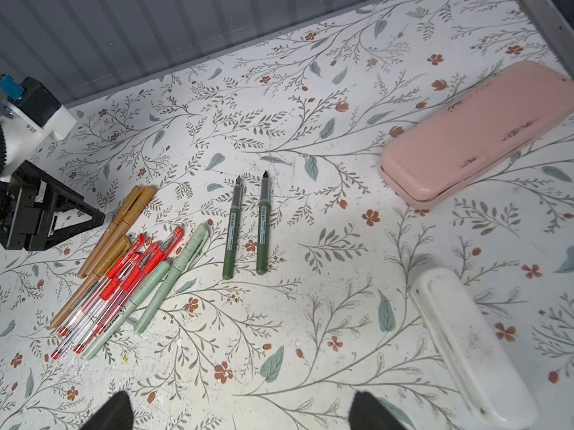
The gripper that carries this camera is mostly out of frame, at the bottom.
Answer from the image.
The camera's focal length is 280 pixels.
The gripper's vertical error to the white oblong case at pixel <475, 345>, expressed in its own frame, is 5.5 cm down.
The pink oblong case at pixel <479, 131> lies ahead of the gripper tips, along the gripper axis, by 21.5 cm.
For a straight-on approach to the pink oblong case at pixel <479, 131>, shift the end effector 21.2 cm right and 6.2 cm up.
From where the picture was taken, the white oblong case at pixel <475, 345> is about 19.5 cm away.
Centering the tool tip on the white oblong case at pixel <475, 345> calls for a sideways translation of 15.8 cm right.
